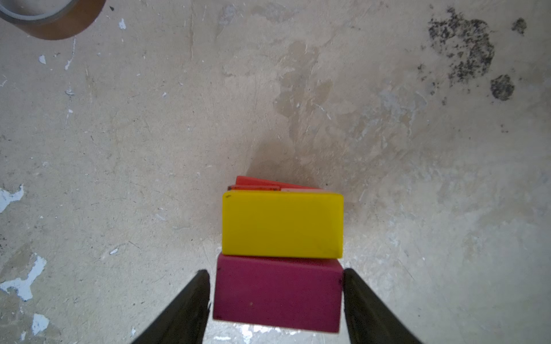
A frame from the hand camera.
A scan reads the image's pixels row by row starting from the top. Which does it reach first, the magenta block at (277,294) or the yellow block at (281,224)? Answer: The yellow block.
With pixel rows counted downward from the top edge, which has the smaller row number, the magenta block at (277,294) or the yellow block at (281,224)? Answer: The yellow block.
